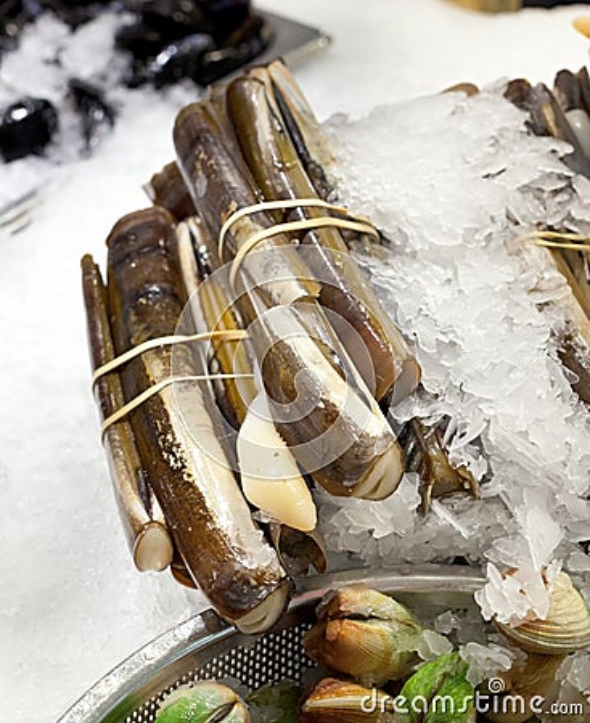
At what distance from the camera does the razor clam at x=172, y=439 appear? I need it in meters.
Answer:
0.518 m
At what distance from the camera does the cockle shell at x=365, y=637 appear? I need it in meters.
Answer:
0.491 m
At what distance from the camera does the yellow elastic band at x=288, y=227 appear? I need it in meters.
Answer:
0.542 m
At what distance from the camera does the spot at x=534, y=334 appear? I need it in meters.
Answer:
0.528 m
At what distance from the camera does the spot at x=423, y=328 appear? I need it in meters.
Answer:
0.531 m
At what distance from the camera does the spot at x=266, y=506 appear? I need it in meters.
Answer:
0.497 m
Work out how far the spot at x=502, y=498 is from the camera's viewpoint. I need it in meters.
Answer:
0.517 m
